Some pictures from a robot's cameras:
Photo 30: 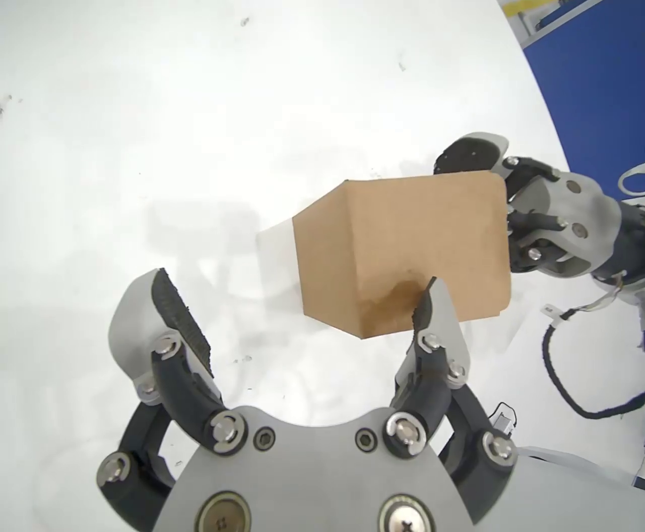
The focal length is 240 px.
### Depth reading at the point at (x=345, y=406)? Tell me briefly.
Roughly 208 millimeters.

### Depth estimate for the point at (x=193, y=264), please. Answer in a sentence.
The depth is 162 millimeters.

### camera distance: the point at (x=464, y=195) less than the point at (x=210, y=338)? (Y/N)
Y.

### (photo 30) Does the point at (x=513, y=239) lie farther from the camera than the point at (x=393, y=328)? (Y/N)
Y.

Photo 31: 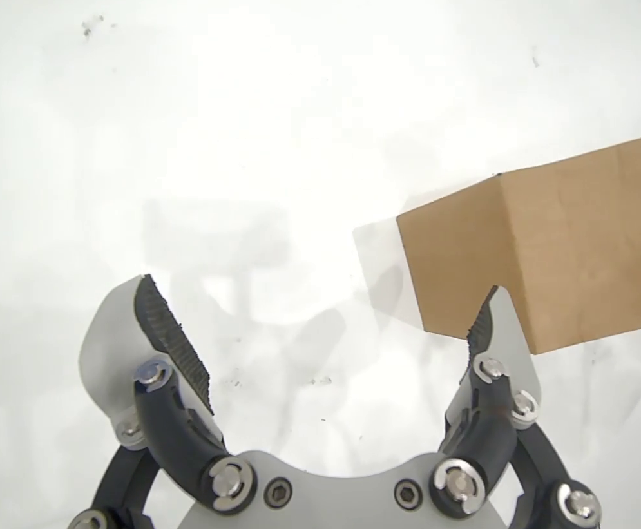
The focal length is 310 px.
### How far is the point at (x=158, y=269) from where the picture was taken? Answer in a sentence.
It's about 154 millimeters away.

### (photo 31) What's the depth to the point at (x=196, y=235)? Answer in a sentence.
The point at (x=196, y=235) sits about 161 millimeters away.

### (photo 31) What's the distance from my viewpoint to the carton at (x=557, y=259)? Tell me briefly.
Around 123 millimeters.

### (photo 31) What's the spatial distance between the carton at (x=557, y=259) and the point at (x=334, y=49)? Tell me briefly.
Estimated: 177 millimeters.

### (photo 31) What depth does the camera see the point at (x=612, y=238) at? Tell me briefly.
Looks like 118 millimeters.

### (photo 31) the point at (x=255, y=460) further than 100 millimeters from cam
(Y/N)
N.

